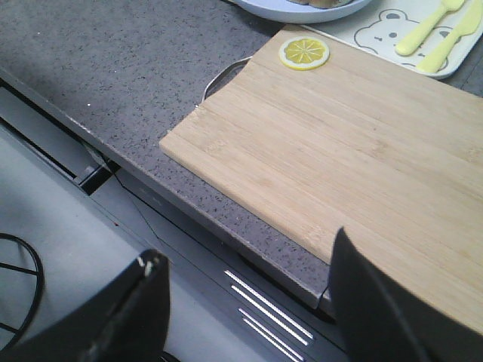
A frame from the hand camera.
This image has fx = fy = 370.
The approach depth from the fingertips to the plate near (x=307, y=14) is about 38.7 cm.
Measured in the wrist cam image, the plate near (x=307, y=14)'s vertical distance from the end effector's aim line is 9.0 cm up.
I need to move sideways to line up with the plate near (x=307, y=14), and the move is 7.6 cm to the right.
